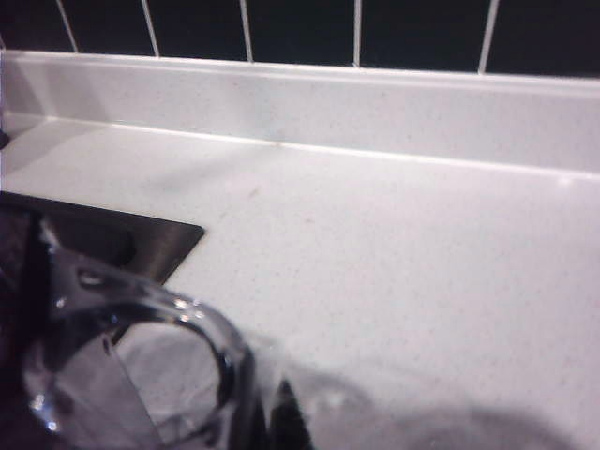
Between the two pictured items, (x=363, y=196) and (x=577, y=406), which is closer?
(x=577, y=406)

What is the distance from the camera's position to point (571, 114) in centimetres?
24.9

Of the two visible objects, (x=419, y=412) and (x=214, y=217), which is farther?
(x=214, y=217)

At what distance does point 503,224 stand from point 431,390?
0.116m

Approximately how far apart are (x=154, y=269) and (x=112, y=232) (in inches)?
1.67

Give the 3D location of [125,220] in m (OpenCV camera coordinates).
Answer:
(-0.104, -0.002, 0.247)

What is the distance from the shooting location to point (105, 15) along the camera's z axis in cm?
32.1

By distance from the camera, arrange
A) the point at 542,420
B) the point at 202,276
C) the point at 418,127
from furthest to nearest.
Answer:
the point at 418,127
the point at 202,276
the point at 542,420

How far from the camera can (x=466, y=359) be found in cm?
16.7

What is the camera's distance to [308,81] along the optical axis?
288 mm

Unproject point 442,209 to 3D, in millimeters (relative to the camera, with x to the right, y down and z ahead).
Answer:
(80, -8, 249)

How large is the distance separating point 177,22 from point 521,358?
0.977ft

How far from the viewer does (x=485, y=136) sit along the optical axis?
10.68 inches

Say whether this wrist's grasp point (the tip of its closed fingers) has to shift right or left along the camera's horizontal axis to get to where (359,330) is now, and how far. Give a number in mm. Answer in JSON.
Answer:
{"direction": "right", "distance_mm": 32}

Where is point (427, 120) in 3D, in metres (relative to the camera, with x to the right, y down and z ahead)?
(0.079, -0.067, 0.277)

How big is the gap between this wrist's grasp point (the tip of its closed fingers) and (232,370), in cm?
7.4

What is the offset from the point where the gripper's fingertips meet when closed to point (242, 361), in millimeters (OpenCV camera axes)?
(-16, 17, 72)

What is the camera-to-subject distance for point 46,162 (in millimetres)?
321

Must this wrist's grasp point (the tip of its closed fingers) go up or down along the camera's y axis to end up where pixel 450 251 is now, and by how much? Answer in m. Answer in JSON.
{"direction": "up", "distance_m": 0.023}

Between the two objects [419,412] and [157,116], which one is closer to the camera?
[419,412]

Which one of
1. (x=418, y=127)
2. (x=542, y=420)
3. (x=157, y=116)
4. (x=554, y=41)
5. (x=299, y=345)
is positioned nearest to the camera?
(x=542, y=420)

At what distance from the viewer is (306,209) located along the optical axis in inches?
10.10

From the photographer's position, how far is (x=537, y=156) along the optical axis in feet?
0.881

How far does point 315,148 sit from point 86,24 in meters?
0.203

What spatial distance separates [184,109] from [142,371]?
0.734ft

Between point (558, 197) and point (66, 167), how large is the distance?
1.086 ft

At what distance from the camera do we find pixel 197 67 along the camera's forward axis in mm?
311
